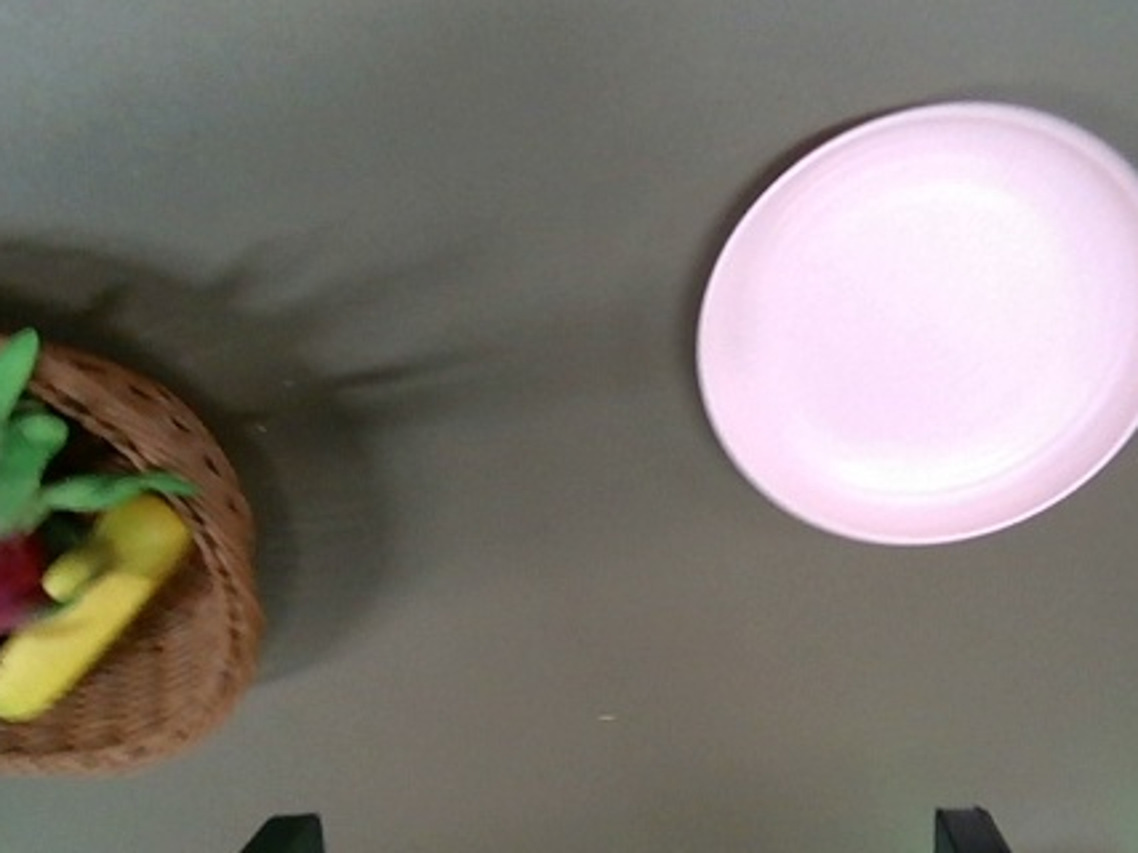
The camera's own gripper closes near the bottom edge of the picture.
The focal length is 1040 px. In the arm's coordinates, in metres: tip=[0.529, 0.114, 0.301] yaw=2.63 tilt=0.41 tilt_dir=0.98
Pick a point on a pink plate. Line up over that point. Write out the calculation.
Pink plate: pixel (939, 323)
Going straight down, the gripper lands at: (688, 226)
Error right in the image ≈ 0.106 m
Error up in the image ≈ -0.040 m
Image right, in the arm's axes = (cos(yaw), sin(yaw)) = (cos(2.63), sin(2.63)) = (-0.872, 0.490)
Image up, in the arm's axes = (-sin(yaw), cos(yaw)) = (-0.490, -0.872)
Move = error right × image right + error up × image up = 0.106 × (-0.872, 0.490) + (-0.040) × (-0.490, -0.872) = (-0.073, 0.087) m
Goal = tip + move = (0.529, 0.114) + (-0.073, 0.087) = (0.456, 0.201) m
Distance to move = √((-0.073)² + 0.087²) = 0.114 m
Lined up before moving (within 0.02 m)? 0.114 ≥ 0.02, so no
